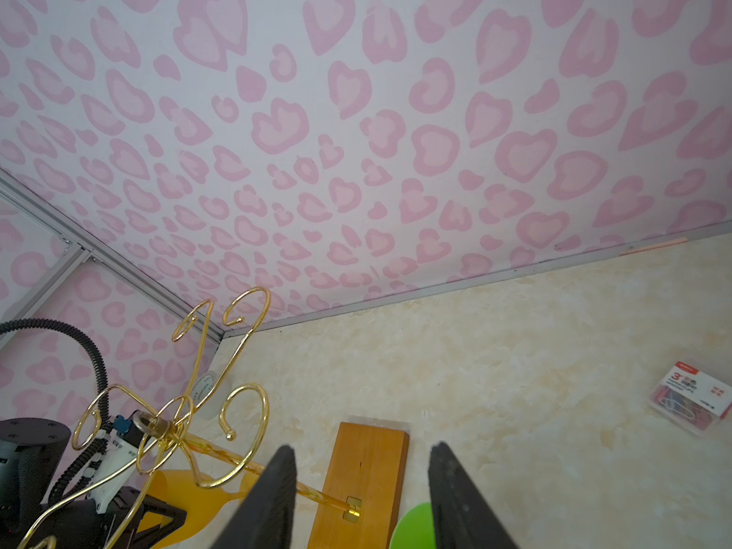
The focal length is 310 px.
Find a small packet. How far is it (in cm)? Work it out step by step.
Pixel: (690, 397)
Endpoints: (678, 424), (707, 373)
Size in the image = √((707 - 678)² + (424 - 373)²) = 59 px
True size ≈ 5.9 cm
Distance = focal length × true size / size in the image = 310 × 5.9 / 59 = 31.0 cm
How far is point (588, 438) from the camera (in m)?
0.367
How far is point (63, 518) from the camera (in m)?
0.305
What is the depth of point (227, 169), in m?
0.543
